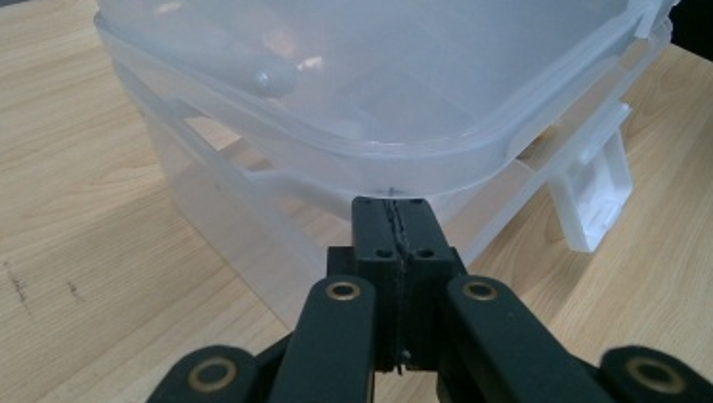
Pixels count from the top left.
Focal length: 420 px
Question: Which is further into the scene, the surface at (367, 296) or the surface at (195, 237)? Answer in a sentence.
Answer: Looking at the surface at (367, 296) and the surface at (195, 237), the one further back is the surface at (195, 237).

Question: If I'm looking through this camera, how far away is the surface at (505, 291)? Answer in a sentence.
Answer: The distance from the camera to the surface at (505, 291) is 7.3 centimetres.

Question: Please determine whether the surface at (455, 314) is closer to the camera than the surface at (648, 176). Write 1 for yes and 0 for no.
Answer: 1

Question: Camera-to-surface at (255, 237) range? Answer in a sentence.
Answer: In camera coordinates, the surface at (255, 237) has a depth of 20.1 centimetres.

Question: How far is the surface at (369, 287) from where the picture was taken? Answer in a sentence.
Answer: The surface at (369, 287) appears at a camera distance of 7.4 centimetres.

